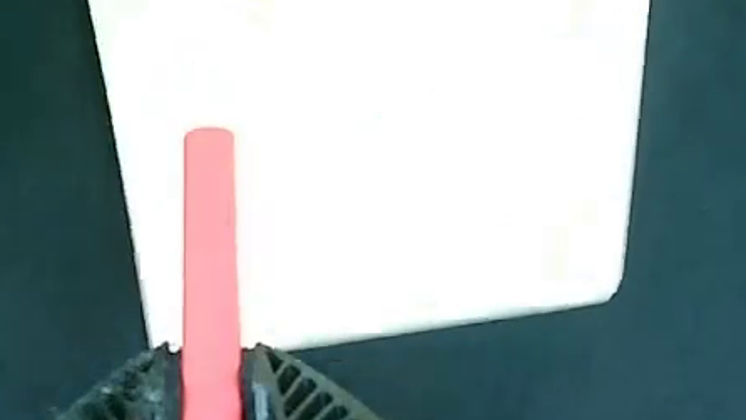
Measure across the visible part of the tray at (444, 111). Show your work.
Actual size ~ 13.0 cm
Opposite edges: (111, 113), (638, 113)
Size in pixels = 638 - 111 = 527 px
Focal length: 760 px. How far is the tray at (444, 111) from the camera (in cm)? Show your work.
Depth = focal length * actual size / size in pixels = 760 * 13.0 / 527 = 18.7 cm
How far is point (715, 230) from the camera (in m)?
0.21
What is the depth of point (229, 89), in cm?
17.6
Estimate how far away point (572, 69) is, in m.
0.18
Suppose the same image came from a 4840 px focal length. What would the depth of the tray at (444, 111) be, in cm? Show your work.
Depth = focal length * actual size / size in pixels = 4840 * 13.0 / 527 = 119.4 cm
